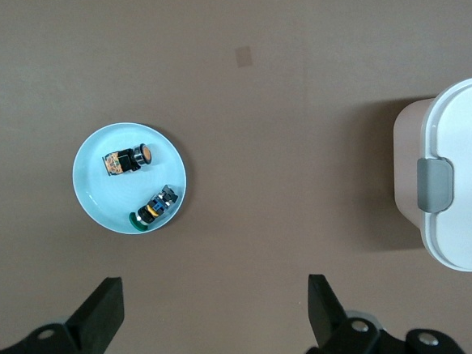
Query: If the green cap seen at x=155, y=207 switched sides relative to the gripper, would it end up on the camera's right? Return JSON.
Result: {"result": "yes"}
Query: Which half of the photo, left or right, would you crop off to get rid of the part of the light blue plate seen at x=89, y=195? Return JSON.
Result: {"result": "left"}
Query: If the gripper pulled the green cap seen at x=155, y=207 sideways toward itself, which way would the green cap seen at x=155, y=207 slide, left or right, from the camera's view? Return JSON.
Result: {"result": "right"}
